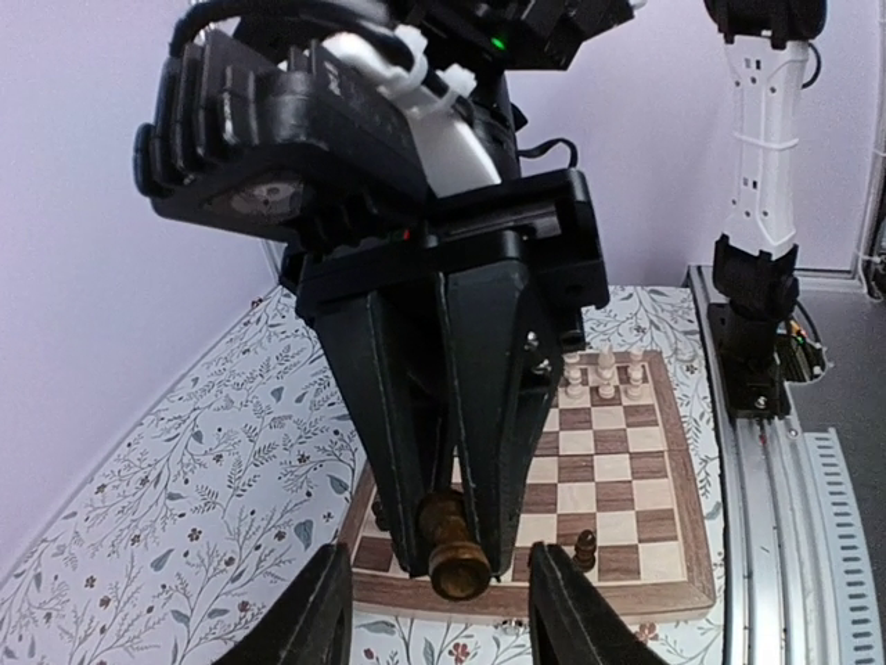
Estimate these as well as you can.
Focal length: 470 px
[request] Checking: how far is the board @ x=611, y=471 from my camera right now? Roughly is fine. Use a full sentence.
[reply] Seen from the camera, the board @ x=611, y=471 lies at a depth of 357 mm.
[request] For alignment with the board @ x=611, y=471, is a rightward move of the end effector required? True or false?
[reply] True.
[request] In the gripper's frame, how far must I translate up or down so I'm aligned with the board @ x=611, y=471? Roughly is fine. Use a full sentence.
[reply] In the gripper's frame, the vertical correction needed to align with the board @ x=611, y=471 is 174 mm down.
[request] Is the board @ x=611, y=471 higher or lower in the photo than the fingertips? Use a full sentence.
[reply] In the photo, the board @ x=611, y=471 appears higher than the fingertips.
